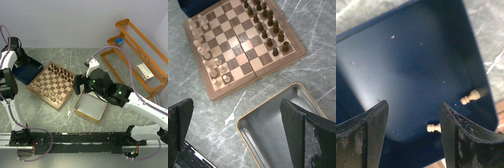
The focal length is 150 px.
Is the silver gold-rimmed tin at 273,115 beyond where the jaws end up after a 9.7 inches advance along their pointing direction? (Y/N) N
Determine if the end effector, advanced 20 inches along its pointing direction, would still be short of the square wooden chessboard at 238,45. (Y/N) N
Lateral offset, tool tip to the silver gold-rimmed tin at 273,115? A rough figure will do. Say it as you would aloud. Three inches right
